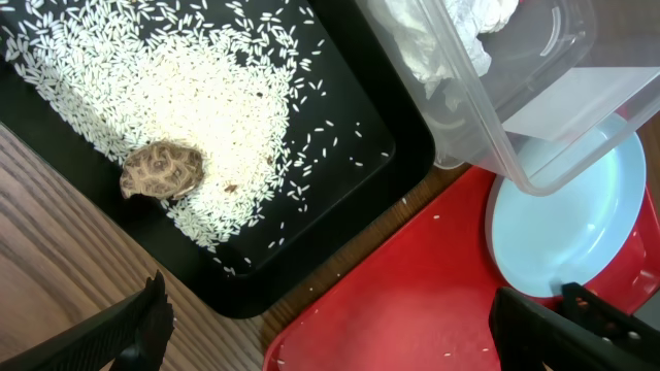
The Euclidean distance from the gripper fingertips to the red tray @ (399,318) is 24.3 cm.
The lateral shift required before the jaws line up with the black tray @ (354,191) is 1.9 cm to the right.
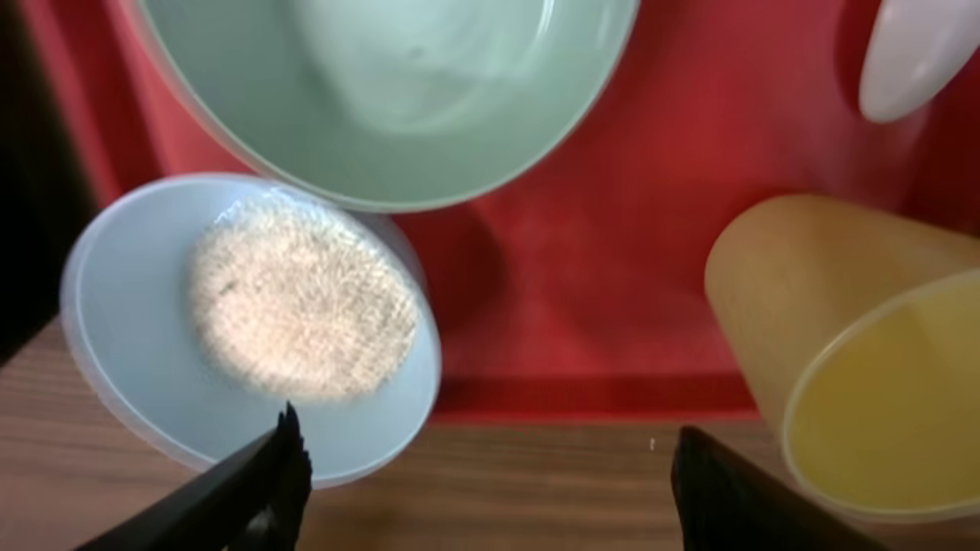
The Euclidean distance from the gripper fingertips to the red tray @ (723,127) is 14.0 cm.
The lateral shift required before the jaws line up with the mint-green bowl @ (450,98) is 1.3 cm to the left.
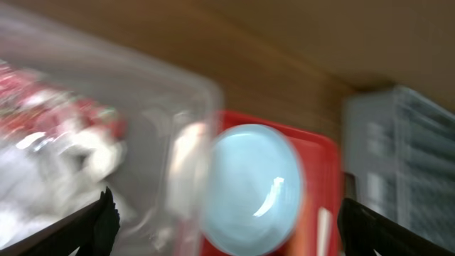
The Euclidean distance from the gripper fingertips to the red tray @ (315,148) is 36.1 cm.
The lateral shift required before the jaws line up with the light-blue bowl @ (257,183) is 4.4 cm to the right.
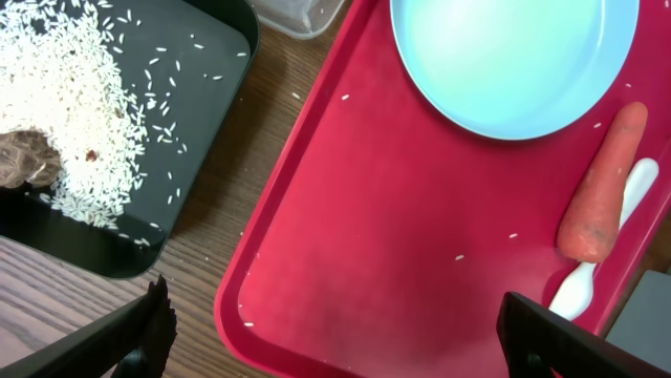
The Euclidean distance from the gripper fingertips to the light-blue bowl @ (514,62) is 25.0 cm.
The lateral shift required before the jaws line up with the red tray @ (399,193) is 4.9 cm to the right.
